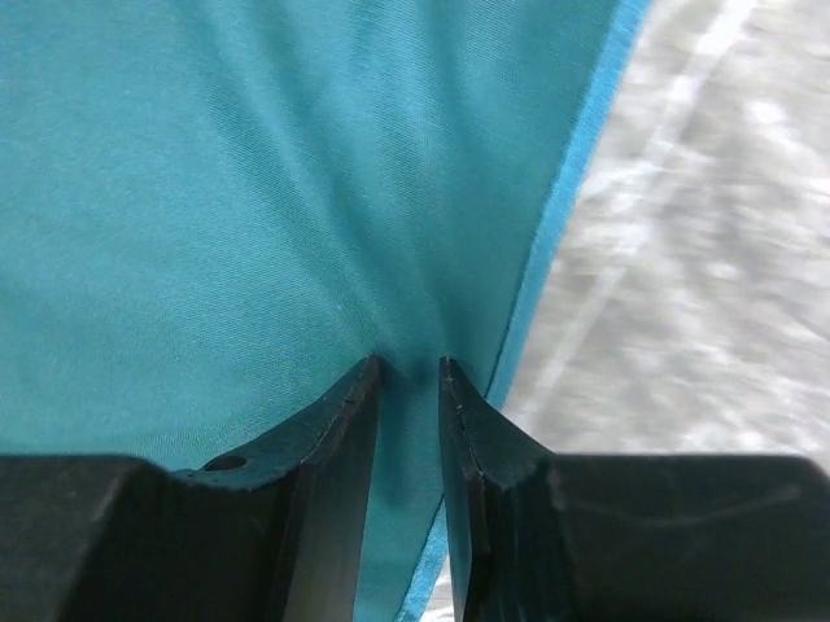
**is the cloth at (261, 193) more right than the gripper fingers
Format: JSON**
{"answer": false}

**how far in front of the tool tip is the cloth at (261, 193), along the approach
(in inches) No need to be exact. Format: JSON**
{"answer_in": 1}

